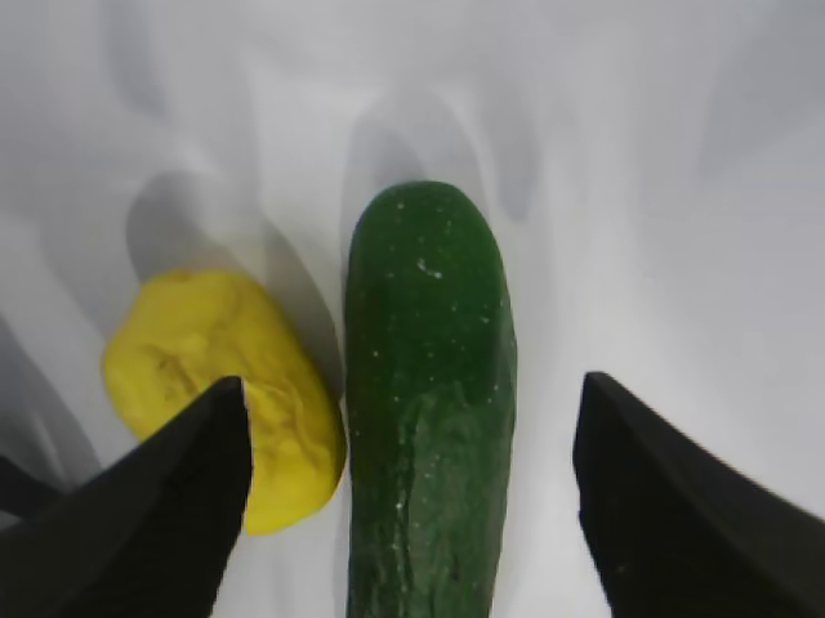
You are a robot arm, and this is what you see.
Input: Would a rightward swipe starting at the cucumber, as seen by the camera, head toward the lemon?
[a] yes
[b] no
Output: [b]
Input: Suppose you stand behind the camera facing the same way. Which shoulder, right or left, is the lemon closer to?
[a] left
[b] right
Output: [a]
